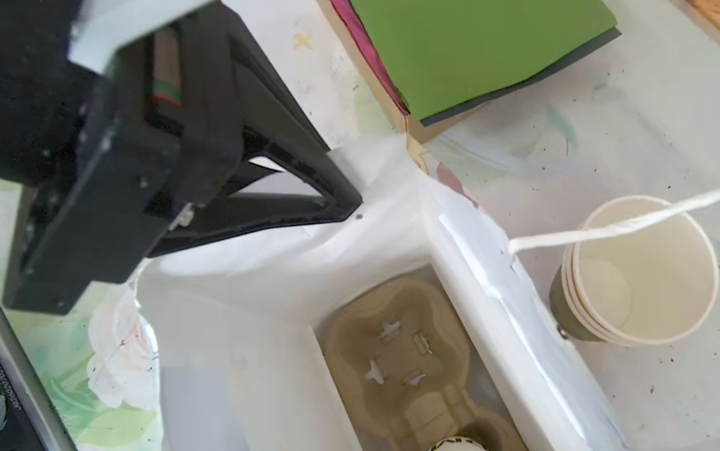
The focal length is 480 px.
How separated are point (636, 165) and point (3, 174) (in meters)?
0.463

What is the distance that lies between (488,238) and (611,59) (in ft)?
1.301

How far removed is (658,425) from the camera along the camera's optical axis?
0.361m

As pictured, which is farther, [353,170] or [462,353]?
[462,353]

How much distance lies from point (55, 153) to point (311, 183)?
0.075 meters

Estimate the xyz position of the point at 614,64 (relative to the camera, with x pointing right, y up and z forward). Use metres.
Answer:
(0.268, 0.158, 0.461)

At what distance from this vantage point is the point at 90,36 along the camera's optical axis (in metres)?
0.117

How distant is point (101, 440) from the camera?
1.451ft

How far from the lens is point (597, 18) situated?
1.294ft

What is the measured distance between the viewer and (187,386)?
0.196 metres

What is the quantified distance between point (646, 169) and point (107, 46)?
453mm

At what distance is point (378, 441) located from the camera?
1.183 ft

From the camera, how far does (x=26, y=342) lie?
0.482m

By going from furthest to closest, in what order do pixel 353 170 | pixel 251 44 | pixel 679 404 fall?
1. pixel 679 404
2. pixel 353 170
3. pixel 251 44

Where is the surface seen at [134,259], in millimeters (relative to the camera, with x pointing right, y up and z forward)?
(-55, -8, 132)

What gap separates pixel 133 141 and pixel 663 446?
43.1cm

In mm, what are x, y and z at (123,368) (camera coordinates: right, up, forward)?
(-201, -118, 458)

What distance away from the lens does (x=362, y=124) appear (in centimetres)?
48.8

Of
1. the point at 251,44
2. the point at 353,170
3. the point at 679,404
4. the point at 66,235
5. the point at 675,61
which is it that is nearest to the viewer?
the point at 66,235

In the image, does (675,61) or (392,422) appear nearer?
(392,422)

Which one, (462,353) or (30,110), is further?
(462,353)

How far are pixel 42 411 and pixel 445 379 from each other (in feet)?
1.140

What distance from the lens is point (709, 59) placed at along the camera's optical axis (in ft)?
1.457
